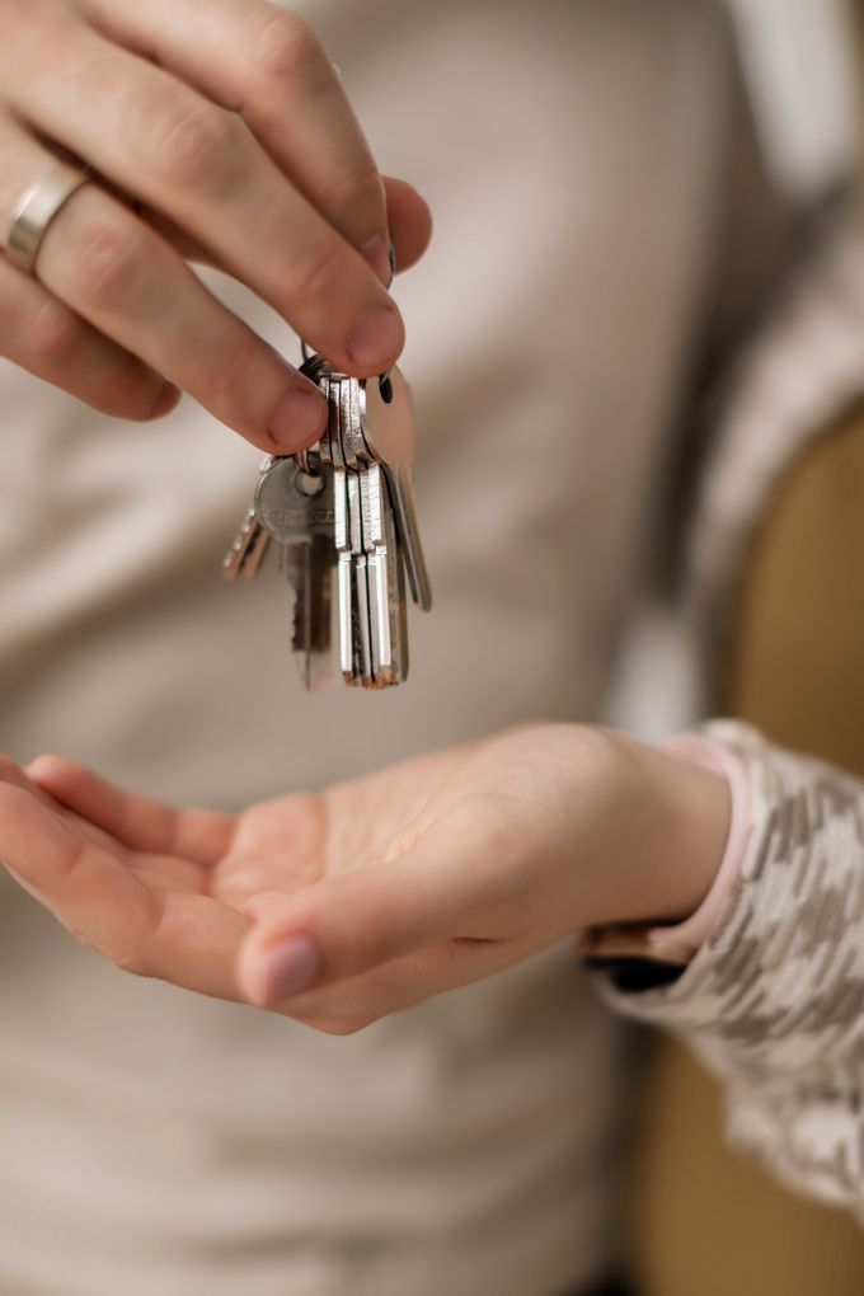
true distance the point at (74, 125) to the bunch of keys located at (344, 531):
3.3 inches
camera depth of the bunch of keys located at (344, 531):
12.7 inches
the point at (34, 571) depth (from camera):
17.7 inches
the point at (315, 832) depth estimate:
14.3 inches
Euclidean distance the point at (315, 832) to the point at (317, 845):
0.2 inches
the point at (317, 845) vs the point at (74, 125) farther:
The point at (317, 845)
